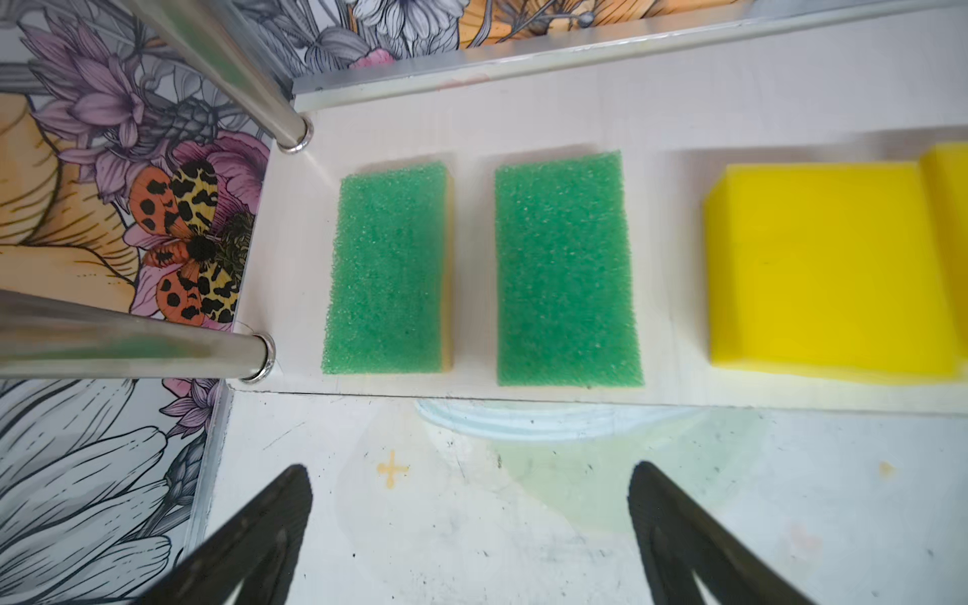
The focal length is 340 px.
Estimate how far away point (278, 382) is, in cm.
21.1
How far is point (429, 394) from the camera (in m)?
0.189
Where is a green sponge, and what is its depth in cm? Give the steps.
Location: (566, 318)
Endpoints: (549, 162), (570, 385)
Apparent size = √((570 - 549)² + (385 - 162)²) = 224 px
Actual size ≈ 11.1 cm
Distance from the camera = focal length × actual size / apparent size = 340 × 11.1 / 224 = 16.8 cm
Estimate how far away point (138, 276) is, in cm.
28.2
